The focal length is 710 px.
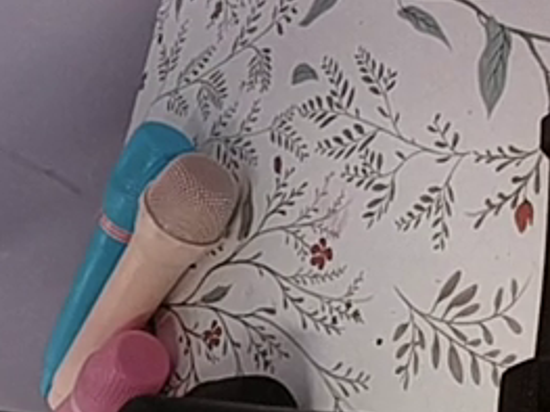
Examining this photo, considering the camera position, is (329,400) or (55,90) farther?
(55,90)

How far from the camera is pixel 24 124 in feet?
1.862

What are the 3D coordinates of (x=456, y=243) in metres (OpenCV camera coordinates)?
(0.067, 0.013, 0.256)

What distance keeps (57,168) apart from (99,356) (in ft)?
0.810

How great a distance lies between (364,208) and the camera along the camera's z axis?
30.2 cm

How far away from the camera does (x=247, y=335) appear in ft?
1.146

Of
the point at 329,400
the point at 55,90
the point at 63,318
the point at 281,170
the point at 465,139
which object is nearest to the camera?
the point at 465,139

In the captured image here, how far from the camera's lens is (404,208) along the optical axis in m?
0.282

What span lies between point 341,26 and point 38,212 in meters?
0.346

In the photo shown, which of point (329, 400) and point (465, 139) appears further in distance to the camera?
point (329, 400)

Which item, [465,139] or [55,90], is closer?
[465,139]

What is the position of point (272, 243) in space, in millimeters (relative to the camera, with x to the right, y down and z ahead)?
(-1, 19, 351)

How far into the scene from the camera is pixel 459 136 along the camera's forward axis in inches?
10.53

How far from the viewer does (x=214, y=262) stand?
0.391 meters

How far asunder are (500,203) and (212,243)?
171 millimetres

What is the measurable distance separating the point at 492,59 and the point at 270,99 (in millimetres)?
149

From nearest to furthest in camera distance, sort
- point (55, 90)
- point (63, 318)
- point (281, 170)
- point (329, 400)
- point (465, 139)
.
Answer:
point (465, 139) < point (329, 400) < point (281, 170) < point (63, 318) < point (55, 90)

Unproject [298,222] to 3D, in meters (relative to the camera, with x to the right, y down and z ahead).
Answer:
(0.011, 0.008, 0.337)

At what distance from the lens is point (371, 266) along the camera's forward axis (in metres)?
0.290

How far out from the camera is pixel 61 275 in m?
0.598

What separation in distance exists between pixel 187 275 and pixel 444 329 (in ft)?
0.643

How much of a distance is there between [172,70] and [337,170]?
218 millimetres

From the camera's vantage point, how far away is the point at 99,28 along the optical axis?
595 mm
